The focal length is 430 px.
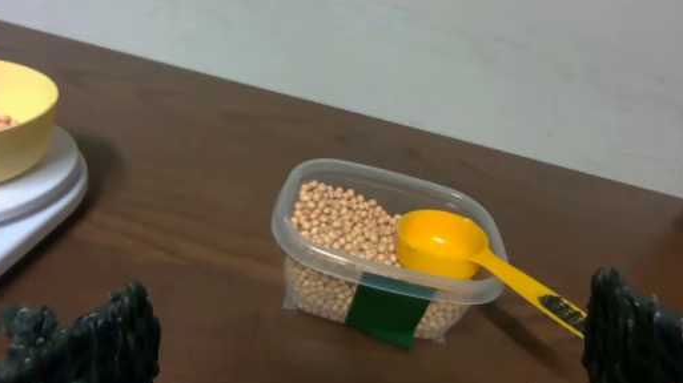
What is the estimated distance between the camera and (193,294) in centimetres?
30.0

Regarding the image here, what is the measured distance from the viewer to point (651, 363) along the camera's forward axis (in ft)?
0.223

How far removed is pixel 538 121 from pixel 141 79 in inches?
21.40

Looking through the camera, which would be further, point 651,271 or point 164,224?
point 651,271

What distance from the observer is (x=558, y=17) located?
1.738 feet

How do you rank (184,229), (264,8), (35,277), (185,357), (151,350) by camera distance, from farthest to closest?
(264,8) → (184,229) → (35,277) → (185,357) → (151,350)

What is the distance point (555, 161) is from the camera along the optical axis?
64.0cm

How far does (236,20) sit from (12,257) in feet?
1.294

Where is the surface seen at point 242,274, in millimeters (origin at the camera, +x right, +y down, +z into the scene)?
(-71, 60, 323)

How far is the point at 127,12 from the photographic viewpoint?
563 mm

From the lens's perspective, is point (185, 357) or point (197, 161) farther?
point (197, 161)

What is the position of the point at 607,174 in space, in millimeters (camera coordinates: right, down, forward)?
(412, -26, 645)

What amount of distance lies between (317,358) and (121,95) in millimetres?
401

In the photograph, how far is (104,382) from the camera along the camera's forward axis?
0.272 feet

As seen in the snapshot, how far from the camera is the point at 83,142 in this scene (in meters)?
0.416

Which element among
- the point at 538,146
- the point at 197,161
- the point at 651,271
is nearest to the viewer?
the point at 197,161

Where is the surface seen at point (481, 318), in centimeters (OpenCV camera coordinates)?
(10.9, 9.9, 33.5)

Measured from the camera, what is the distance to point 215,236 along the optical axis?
0.350 metres

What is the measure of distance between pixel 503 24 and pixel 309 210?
1.332ft

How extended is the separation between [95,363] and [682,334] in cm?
9.7

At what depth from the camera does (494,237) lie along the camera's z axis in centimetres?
31.2

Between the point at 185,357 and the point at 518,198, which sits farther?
the point at 518,198
